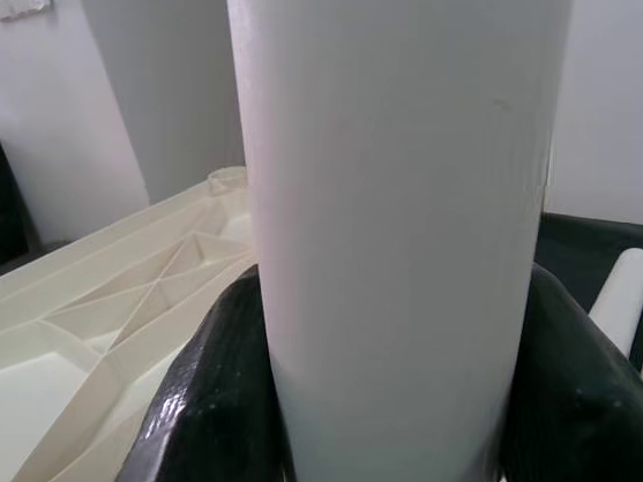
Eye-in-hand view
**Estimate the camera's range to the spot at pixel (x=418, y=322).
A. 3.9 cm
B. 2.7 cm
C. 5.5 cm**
C. 5.5 cm

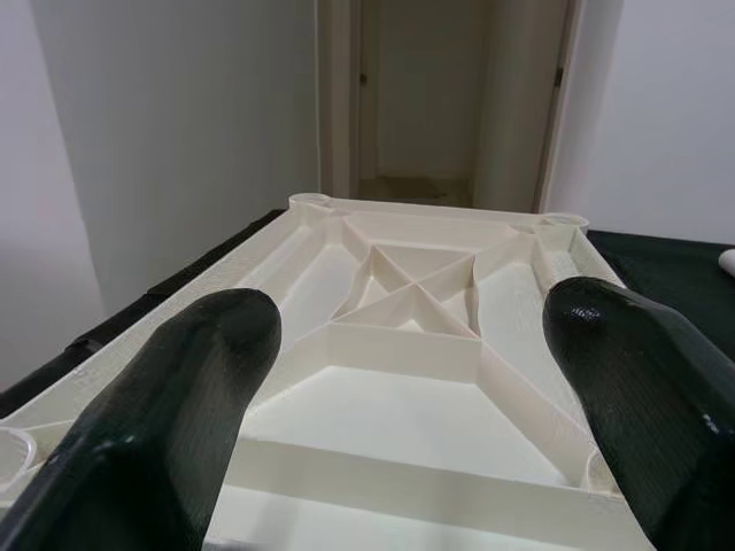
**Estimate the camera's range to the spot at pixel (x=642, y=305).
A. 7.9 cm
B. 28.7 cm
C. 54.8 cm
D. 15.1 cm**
A. 7.9 cm

